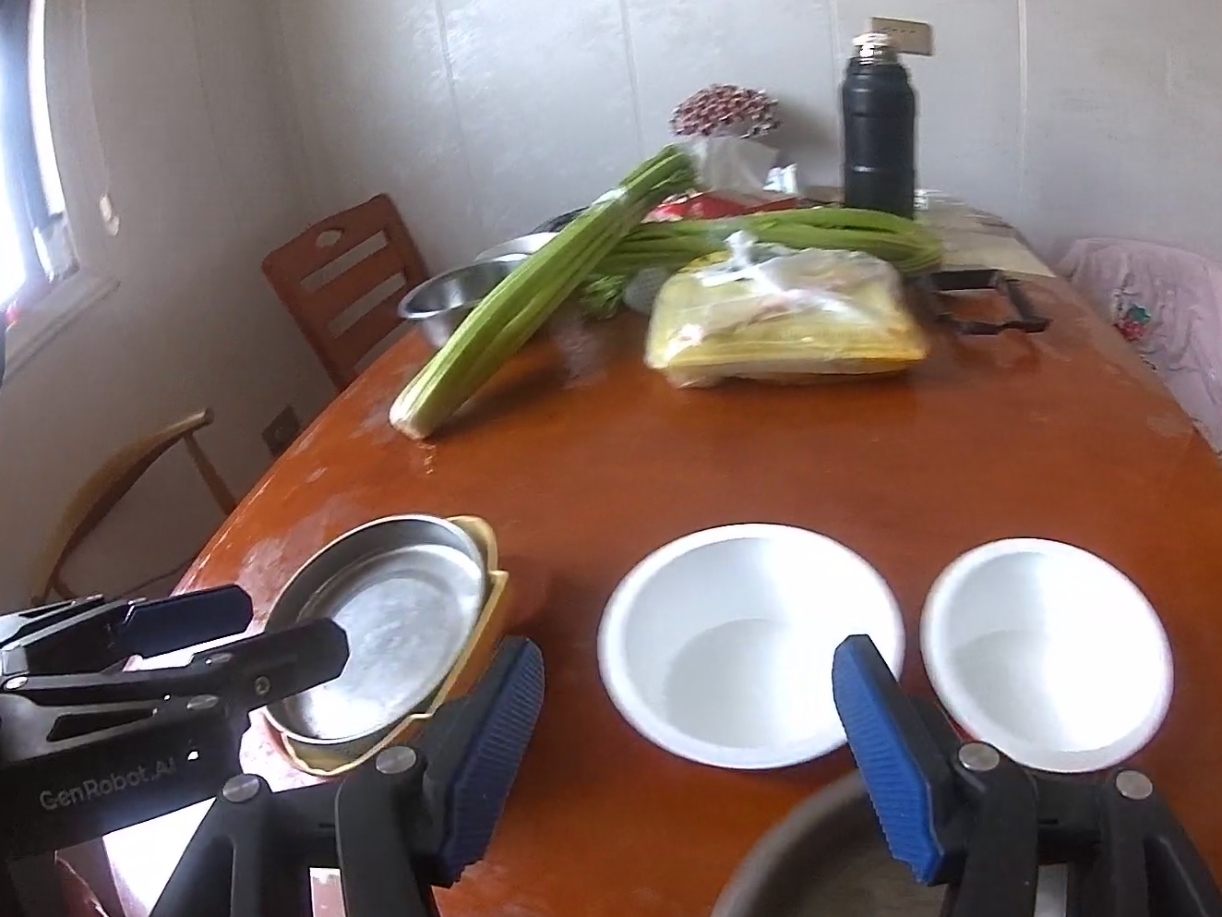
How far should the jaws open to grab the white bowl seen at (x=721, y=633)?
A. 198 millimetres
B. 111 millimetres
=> B
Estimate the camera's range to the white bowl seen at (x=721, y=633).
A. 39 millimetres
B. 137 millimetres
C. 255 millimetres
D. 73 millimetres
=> C
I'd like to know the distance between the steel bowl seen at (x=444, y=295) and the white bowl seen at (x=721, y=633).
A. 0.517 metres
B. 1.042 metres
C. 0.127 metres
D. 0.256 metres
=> A
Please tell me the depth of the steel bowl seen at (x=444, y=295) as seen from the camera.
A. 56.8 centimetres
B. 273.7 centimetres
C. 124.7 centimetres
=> A
